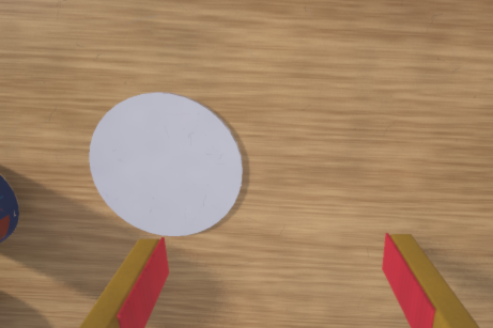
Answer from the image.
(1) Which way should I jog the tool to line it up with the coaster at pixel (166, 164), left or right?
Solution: left
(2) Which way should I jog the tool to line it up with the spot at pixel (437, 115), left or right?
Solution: right
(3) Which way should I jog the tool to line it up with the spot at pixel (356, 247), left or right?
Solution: right
